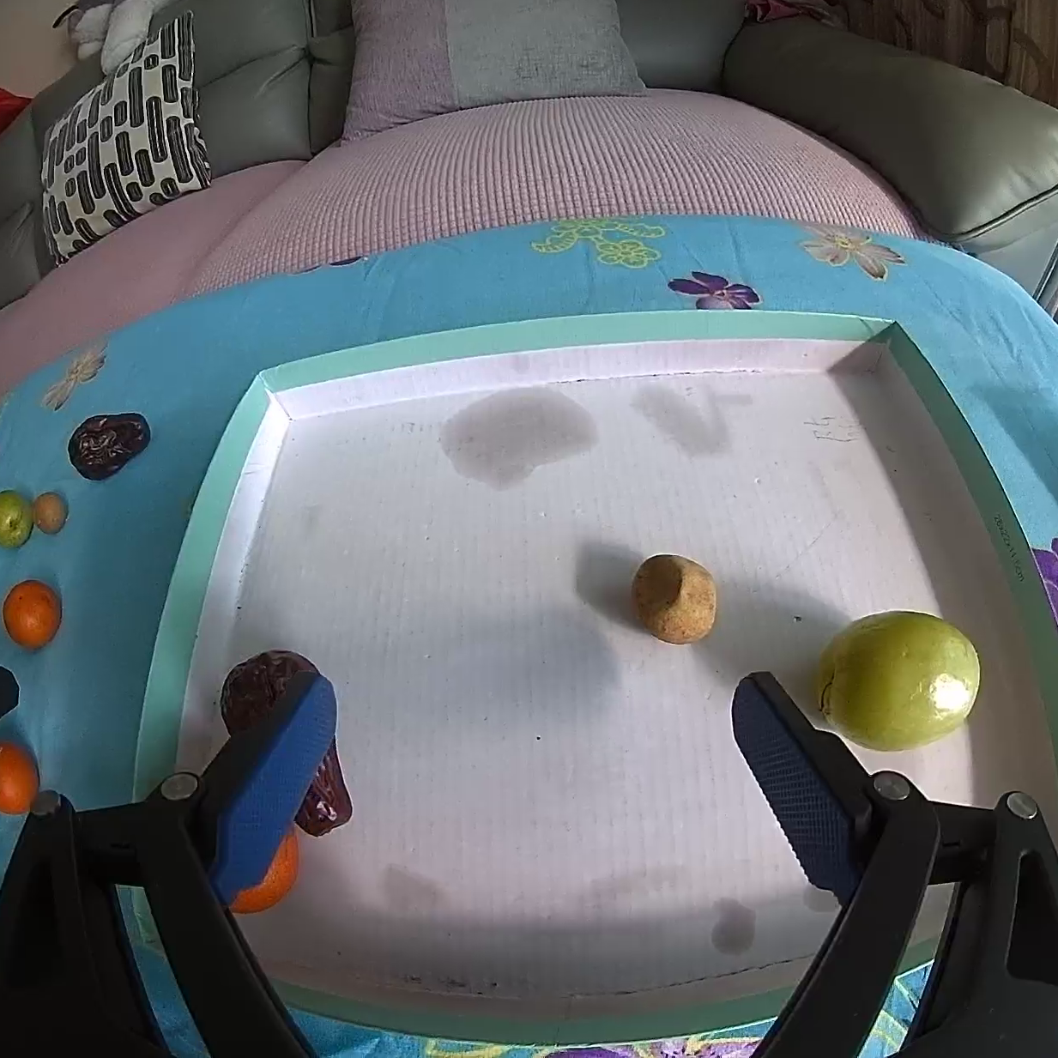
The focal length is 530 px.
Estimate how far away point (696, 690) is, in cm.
14.3
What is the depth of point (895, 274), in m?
0.249
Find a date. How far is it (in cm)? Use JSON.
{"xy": [263, 686], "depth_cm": 12.8}
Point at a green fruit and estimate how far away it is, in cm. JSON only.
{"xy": [900, 681], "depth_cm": 10.1}
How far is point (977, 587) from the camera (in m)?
0.141
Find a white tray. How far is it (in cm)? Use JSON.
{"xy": [448, 342], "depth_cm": 20.1}
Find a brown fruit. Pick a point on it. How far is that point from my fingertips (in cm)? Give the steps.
Where the fingertips would meet: pixel (534, 677), depth ≈ 12.9 cm
Brown fruit: pixel (675, 600), depth ≈ 13.5 cm
Forward = object depth - fingertip depth = 13.5 - 12.9 = 0.6 cm
Right of the fingertips ≈ 3.7 cm
Down from the fingertips ≈ -1.9 cm
Total distance = √(forward² + right² + down²) = √(0.6² + 3.7² + (-1.9)²) = 4.2 cm
